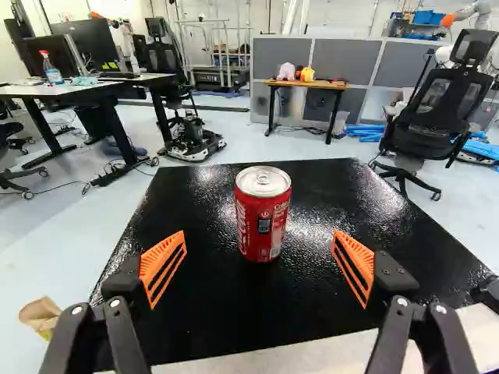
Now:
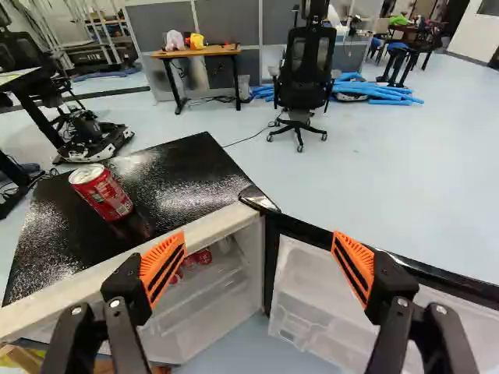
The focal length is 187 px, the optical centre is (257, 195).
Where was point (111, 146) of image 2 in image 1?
[205, 151]
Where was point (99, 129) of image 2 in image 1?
[201, 135]
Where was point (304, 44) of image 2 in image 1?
[446, 87]
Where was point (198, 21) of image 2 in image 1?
[313, 58]
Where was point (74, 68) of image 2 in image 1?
[194, 85]
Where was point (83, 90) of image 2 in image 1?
[196, 102]
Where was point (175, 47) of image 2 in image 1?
[285, 78]
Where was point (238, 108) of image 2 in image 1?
[327, 142]
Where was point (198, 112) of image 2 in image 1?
[286, 138]
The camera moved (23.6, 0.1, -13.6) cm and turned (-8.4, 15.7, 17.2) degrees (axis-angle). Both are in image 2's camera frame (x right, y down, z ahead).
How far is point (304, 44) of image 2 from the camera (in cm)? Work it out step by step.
Same point in image 1: (446, 87)
Lens distortion: too large to triangulate
Estimated depth: about 142.4 cm
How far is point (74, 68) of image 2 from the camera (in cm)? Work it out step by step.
Same point in image 1: (194, 85)
Lens distortion: too large to triangulate
Estimated depth: about 383.7 cm
